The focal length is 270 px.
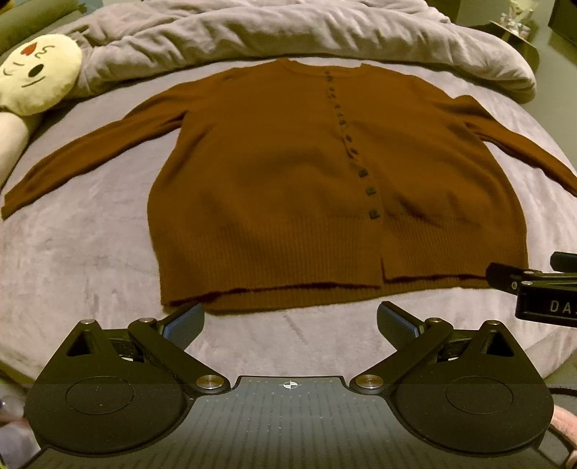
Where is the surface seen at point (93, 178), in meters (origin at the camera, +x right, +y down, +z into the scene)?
(-0.287, -0.088, 0.309)

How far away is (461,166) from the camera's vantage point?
30.8cm

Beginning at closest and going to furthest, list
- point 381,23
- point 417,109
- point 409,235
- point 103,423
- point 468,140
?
point 103,423 → point 409,235 → point 468,140 → point 417,109 → point 381,23

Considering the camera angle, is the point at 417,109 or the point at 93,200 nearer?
the point at 93,200

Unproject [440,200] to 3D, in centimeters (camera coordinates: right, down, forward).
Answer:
(16.6, -4.1, 26.1)

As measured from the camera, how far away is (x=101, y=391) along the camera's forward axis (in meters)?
0.046

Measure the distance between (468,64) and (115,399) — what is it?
84.6 cm

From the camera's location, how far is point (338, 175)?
0.931 ft

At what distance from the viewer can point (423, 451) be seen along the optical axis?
0.036 meters

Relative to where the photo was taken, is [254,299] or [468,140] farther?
[468,140]

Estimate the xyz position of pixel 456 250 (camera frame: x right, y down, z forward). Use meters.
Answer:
(0.177, 0.013, 0.247)

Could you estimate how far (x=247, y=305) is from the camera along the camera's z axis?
0.733 feet

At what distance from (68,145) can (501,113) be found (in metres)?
0.928

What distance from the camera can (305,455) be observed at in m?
0.039

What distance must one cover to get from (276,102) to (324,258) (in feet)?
0.902

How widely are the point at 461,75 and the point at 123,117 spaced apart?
2.743 feet

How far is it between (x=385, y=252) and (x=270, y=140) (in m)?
0.191

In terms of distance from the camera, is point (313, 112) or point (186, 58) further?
point (186, 58)

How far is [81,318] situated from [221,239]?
0.173 metres

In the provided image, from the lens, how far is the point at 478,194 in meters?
0.284

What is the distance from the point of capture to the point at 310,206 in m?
0.263

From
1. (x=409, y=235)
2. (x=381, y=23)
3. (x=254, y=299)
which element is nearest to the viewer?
(x=254, y=299)

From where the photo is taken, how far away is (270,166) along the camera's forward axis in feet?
0.954
